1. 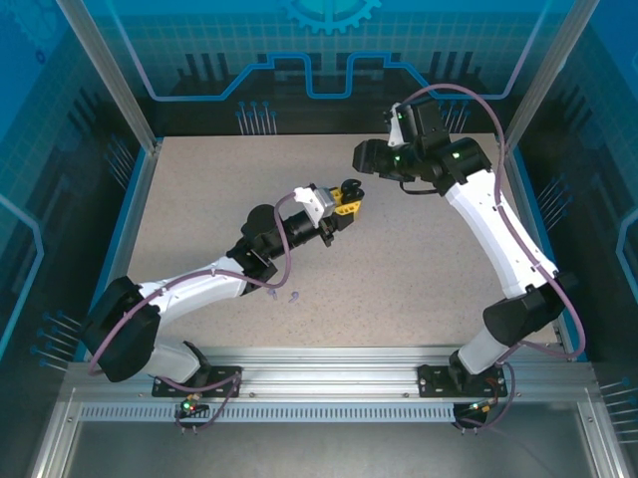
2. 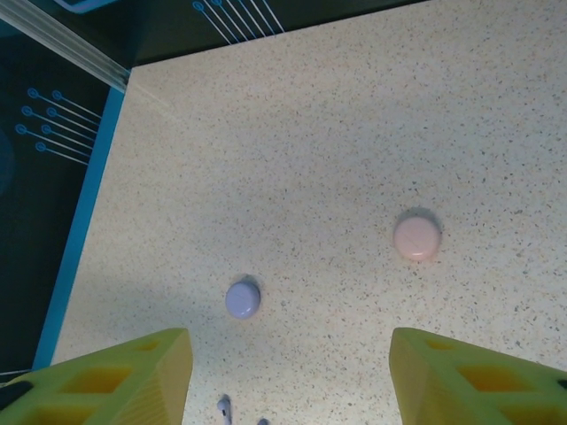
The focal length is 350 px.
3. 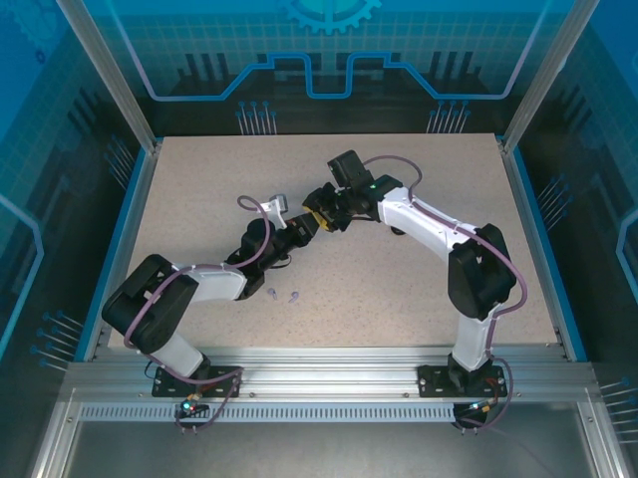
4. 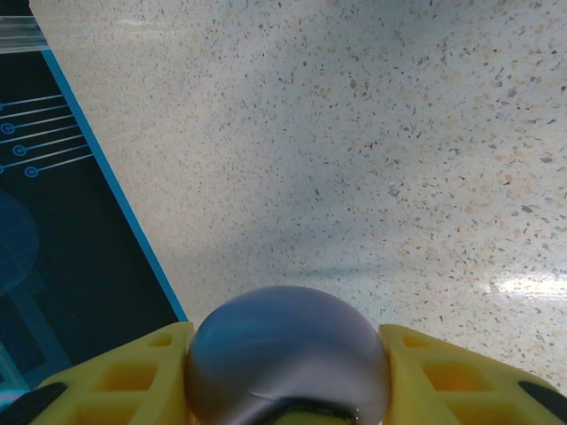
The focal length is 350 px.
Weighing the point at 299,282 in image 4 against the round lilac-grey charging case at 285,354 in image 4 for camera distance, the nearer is the round lilac-grey charging case at 285,354 in image 4.
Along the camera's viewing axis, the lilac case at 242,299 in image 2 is 0.456 m out.
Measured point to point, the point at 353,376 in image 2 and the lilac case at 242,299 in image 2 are 0.165 m apart.
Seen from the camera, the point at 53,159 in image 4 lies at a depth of 0.572 m.
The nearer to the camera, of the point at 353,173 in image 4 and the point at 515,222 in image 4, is the point at 515,222 in image 4.
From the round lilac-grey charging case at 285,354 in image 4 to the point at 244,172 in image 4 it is 0.260 m.
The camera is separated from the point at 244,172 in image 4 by 0.320 m.
